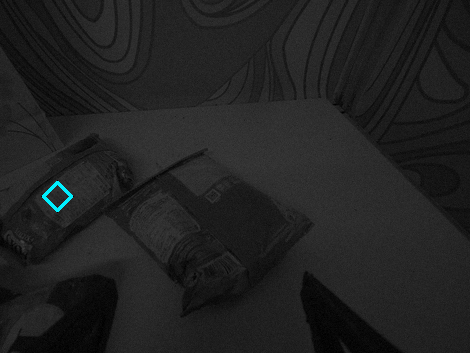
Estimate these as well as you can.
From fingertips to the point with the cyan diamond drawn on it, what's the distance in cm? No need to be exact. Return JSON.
{"value_cm": 18}

